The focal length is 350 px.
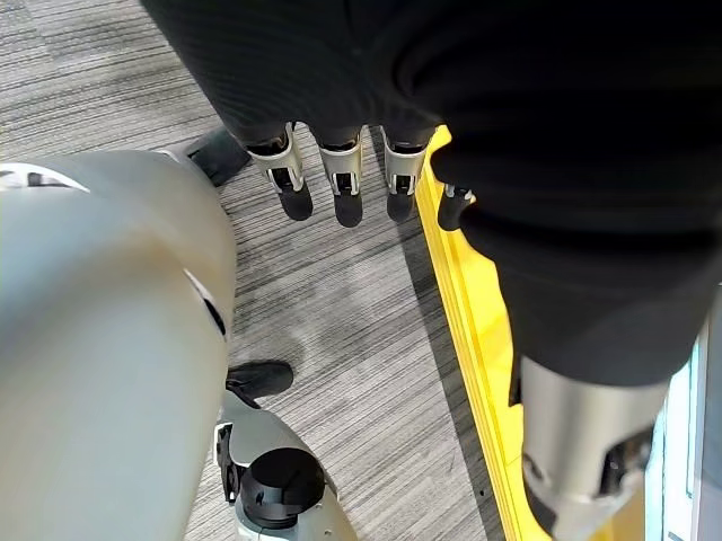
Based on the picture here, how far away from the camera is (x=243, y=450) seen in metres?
0.34

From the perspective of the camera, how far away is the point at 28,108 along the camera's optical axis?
0.44m

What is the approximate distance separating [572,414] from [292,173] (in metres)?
0.12

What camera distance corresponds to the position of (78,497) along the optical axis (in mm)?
78

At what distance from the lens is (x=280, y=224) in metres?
0.60

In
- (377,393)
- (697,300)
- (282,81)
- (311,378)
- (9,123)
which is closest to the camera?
(697,300)

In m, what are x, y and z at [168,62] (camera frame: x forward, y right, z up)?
(0.498, -0.282, 0.323)

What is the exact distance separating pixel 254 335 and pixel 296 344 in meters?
0.08

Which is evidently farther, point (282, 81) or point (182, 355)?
point (182, 355)

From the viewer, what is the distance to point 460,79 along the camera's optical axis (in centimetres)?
5.1

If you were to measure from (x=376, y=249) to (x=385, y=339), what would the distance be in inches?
7.47

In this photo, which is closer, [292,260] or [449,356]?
[292,260]

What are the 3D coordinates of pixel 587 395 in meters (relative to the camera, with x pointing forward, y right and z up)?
(0.065, 0.040, -0.019)

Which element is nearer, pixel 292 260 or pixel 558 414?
pixel 558 414

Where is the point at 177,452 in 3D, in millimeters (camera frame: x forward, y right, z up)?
(104, -56, -48)

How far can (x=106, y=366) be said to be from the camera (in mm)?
96

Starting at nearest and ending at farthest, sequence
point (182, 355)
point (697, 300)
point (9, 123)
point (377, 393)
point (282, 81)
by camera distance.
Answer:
1. point (697, 300)
2. point (282, 81)
3. point (182, 355)
4. point (9, 123)
5. point (377, 393)

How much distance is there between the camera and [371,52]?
5.8 cm

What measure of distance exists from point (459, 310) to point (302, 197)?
41.6 cm

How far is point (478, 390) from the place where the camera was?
1.943 feet

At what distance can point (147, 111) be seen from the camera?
49.8 centimetres

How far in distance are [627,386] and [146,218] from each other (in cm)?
17.9
